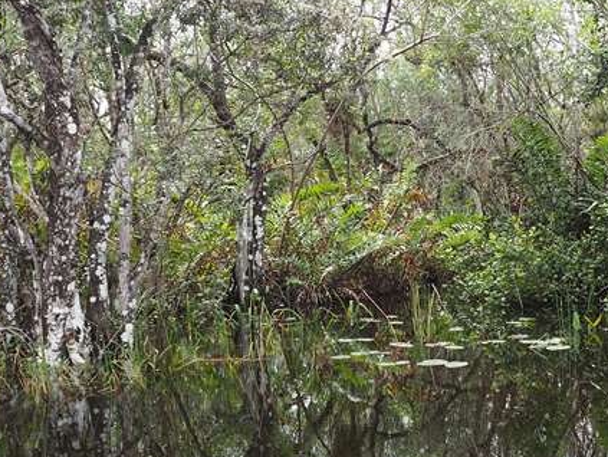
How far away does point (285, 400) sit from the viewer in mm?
5931

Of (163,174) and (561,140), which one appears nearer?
(163,174)

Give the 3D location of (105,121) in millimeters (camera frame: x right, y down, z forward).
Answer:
(-2121, -1160, 8494)

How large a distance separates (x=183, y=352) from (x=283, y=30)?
329 centimetres

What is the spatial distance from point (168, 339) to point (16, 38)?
3.30 m

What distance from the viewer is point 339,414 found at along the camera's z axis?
5436mm

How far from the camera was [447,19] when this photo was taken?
418 inches

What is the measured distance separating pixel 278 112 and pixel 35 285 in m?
3.41

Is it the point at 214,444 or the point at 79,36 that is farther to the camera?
the point at 79,36

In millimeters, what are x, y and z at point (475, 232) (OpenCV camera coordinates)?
(2472, 52, 10643)

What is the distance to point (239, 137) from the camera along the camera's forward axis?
29.7 feet

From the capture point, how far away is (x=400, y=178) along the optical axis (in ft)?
38.1

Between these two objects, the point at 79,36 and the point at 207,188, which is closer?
the point at 79,36

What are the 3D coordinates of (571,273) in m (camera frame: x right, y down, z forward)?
(3.61, 0.61, 9.80)

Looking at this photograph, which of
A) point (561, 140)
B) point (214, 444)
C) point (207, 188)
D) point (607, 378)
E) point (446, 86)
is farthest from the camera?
point (446, 86)

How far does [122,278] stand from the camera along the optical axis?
7.04m

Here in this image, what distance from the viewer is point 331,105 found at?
12.5m

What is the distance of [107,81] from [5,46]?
0.94m

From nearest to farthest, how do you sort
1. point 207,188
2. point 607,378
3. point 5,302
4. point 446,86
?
point 607,378
point 5,302
point 207,188
point 446,86

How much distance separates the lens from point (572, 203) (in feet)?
33.8

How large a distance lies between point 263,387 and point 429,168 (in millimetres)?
8288

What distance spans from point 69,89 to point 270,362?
10.1ft

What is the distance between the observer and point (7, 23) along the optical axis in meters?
7.61
